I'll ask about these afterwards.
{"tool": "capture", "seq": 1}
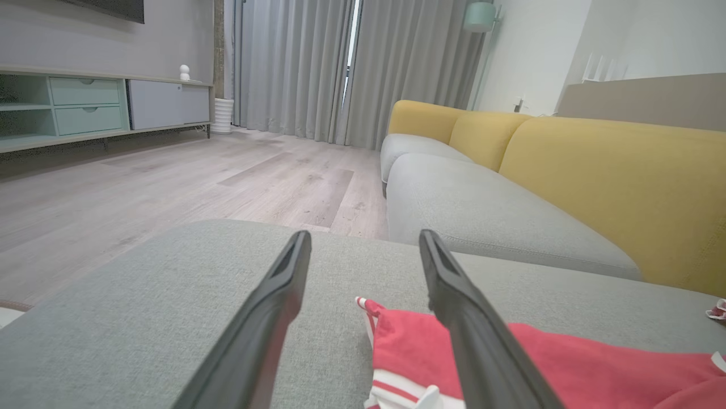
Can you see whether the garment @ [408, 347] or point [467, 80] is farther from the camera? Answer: point [467, 80]
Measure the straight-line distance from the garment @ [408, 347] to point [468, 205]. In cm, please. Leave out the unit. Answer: 60.2
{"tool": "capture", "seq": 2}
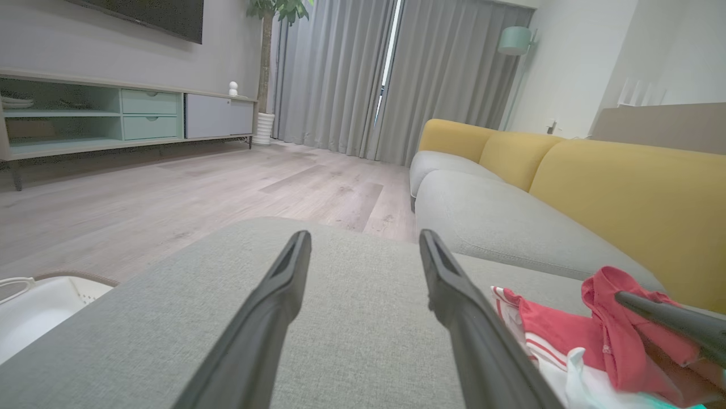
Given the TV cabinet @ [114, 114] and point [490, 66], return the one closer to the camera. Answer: TV cabinet @ [114, 114]
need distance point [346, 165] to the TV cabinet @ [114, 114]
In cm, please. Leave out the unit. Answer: 194.9
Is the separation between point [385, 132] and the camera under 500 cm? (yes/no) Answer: yes
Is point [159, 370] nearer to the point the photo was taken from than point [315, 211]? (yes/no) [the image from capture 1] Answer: yes
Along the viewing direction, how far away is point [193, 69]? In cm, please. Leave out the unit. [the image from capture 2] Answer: 231.6
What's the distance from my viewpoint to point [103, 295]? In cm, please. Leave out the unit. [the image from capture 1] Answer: 25.5
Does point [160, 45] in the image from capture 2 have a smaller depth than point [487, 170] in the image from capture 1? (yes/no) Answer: no
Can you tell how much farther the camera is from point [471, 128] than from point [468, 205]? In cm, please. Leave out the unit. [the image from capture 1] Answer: 141.7
